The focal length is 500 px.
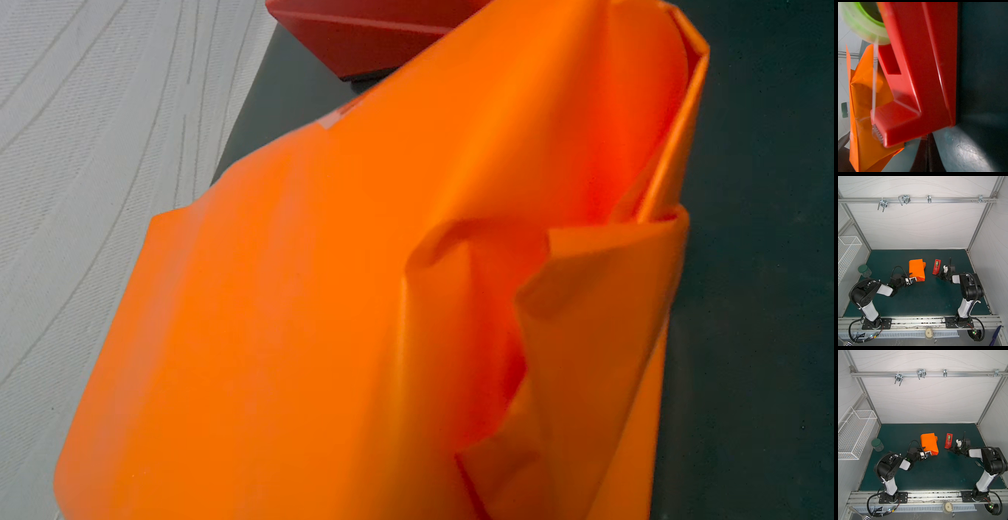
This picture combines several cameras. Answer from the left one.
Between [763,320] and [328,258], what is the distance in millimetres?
101

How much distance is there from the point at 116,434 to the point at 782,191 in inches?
7.95

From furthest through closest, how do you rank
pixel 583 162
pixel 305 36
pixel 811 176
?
1. pixel 305 36
2. pixel 811 176
3. pixel 583 162

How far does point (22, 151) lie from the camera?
377 millimetres

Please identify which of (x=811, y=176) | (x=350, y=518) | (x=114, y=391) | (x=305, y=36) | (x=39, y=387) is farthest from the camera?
(x=39, y=387)

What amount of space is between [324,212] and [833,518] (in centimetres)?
11.5

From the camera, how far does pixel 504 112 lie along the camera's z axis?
7.9cm

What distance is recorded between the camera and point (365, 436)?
0.226 ft

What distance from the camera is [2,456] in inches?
13.76

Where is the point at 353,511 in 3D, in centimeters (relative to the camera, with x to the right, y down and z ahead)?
(-0.9, 3.3, 6.6)

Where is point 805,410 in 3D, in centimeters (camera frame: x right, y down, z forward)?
(8.1, 3.0, 10.7)

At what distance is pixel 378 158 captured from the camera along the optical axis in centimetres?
9.8

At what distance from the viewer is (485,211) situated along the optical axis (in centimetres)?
7.5

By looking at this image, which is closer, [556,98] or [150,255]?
[556,98]

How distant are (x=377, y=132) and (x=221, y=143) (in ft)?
1.432

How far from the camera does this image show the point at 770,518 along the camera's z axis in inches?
4.06

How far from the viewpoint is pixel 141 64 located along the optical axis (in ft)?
1.456

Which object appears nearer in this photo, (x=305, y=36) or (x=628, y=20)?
(x=628, y=20)

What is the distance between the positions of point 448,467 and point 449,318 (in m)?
0.020

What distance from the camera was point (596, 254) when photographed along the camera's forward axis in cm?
7.9

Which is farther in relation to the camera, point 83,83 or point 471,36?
point 83,83

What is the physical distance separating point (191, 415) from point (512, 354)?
3.55 inches

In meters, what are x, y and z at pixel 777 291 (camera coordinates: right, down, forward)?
(0.083, 0.007, 0.120)
